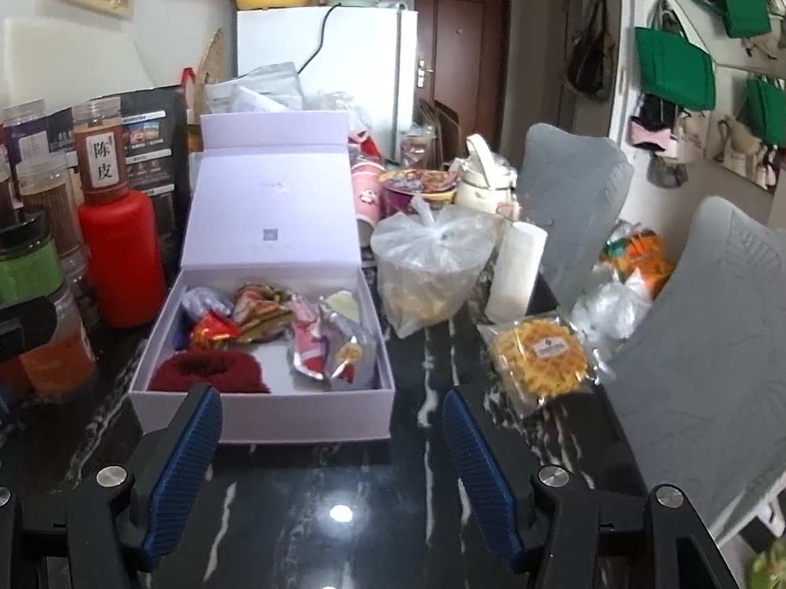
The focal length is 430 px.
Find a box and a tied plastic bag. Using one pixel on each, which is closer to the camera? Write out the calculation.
Box: at (270, 215), depth ≈ 55.3 cm
Tied plastic bag: at (431, 258), depth ≈ 46.7 cm
Depths: 46.7 < 55.3
Closer to the camera: tied plastic bag
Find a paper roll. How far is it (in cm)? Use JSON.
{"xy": [523, 240], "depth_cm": 45.2}
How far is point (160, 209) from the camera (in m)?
0.548
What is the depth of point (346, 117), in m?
0.613
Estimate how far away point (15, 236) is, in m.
0.293
